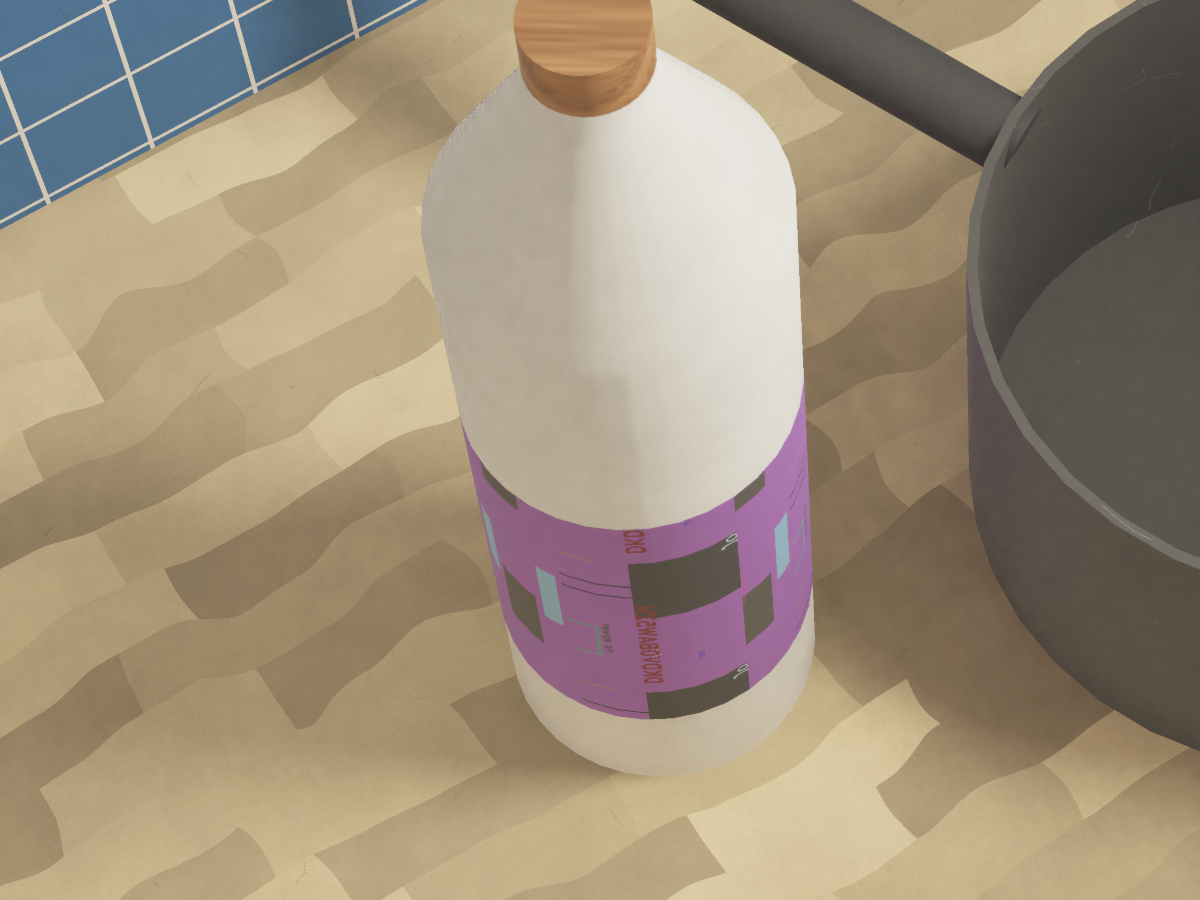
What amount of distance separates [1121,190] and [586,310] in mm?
312

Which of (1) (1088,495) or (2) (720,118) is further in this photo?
(1) (1088,495)

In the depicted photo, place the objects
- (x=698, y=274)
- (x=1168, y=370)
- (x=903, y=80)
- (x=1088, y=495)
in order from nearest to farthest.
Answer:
1. (x=698, y=274)
2. (x=1088, y=495)
3. (x=903, y=80)
4. (x=1168, y=370)

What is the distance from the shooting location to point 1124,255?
42.98 inches

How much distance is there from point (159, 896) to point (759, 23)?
29.7cm

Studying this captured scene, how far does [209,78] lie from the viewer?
1.128 meters

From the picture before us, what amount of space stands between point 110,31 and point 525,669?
0.236 m

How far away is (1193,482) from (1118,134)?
10.4 cm

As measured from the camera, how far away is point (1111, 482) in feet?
3.464

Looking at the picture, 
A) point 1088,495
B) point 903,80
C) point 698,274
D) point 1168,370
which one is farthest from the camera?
point 1168,370

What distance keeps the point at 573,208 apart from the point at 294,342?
1.041 ft

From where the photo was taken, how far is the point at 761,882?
3.311ft

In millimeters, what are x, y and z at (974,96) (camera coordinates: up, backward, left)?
(97, -988, -102)

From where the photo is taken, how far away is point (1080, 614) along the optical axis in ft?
3.251

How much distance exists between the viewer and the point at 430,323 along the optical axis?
1102 millimetres

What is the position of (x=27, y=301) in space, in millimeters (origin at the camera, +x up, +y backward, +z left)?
(46, -1116, 177)

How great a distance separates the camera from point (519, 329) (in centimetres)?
82.1

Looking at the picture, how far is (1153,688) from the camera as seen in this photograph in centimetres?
99.6

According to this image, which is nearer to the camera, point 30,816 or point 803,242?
point 30,816

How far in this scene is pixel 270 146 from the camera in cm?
113.7

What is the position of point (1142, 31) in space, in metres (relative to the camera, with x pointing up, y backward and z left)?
(0.117, -1.010, -0.152)

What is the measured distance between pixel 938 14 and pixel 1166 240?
0.110 m
